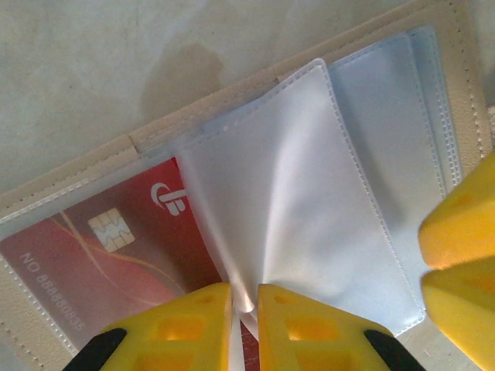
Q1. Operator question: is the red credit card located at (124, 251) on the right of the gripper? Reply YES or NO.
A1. NO.

